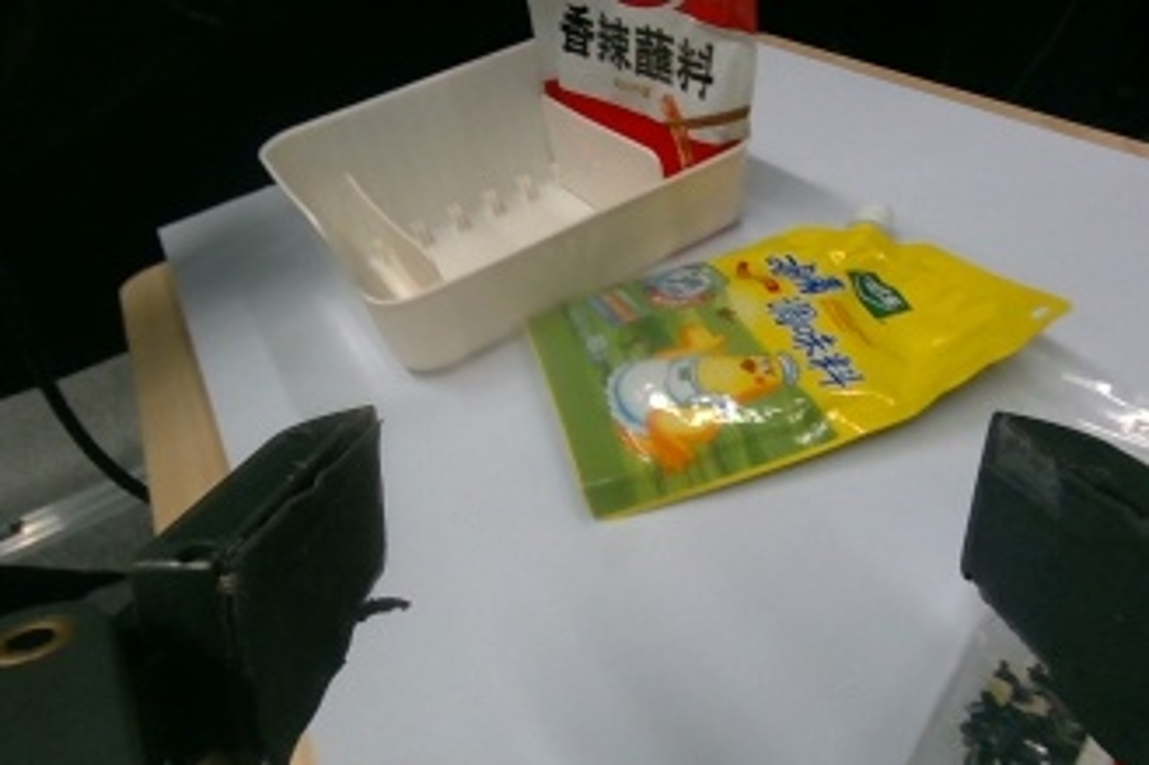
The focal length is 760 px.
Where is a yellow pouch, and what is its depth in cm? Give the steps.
Location: (752, 358)
Endpoints: (565, 420), (996, 276)
Span in the image = sqrt((996 - 565)^2 + (420 - 276)^2) = 454 px
Actual span: about 19.5 cm
Distance from the camera = focal length * actual span / span in the image = 760 * 19.5 / 454 = 32.6 cm
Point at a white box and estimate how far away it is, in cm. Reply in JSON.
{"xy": [483, 204], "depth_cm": 47.2}
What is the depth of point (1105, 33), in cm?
131.0
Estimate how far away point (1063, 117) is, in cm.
142.6
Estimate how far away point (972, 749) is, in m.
0.185
